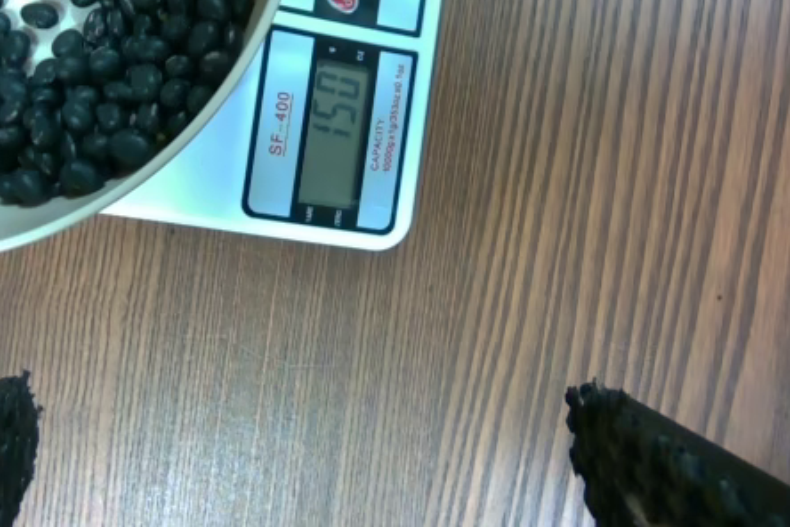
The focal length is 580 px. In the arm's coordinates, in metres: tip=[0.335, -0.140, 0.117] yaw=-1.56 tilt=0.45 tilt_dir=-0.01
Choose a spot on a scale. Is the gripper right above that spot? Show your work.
Scale: pixel (353, 120)
Where the gripper would land: (313, 296)
Offset right in the picture ≈ 0.013 m
Offset up in the picture ≈ 0.065 m
Picture right, in the arm's axes = (cos(yaw), sin(yaw)) = (cos(-1.56), sin(-1.56)) = (0.011, -1.000)
Picture up, in the arm's axes = (-sin(yaw), cos(yaw)) = (1.000, 0.011)
Move = offset right × picture right + offset up × picture up = 0.013 × (0.011, -1.000) + 0.065 × (1.000, 0.011) = (0.065, -0.012) m
Target = tip + move = (0.335, -0.140) + (0.065, -0.012) = (0.400, -0.152) m
Length of the move = √(0.065² + (-0.012)²) = 0.066 m
Lined up (within 0.02 m)? 0.066 ≥ 0.02, so no
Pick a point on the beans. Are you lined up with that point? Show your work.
Beans: pixel (16, 48)
Where the gripper would land: (313, 296)
Offset right in the picture ≈ -0.089 m
Offset up in the picture ≈ 0.080 m
Picture right, in the arm's axes = (cos(yaw), sin(yaw)) = (cos(-1.56), sin(-1.56)) = (0.011, -1.000)
Picture up, in the arm's axes = (-sin(yaw), cos(yaw)) = (1.000, 0.011)
Move = offset right × picture right + offset up × picture up = -0.089 × (0.011, -1.000) + 0.080 × (1.000, 0.011) = (0.079, 0.090) m
Target = tip + move = (0.335, -0.140) + (0.079, 0.090) = (0.414, -0.050) m
Length of the move = √(0.079² + 0.090²) = 0.120 m
Lined up (within 0.02 m)? 0.120 ≥ 0.02, so no
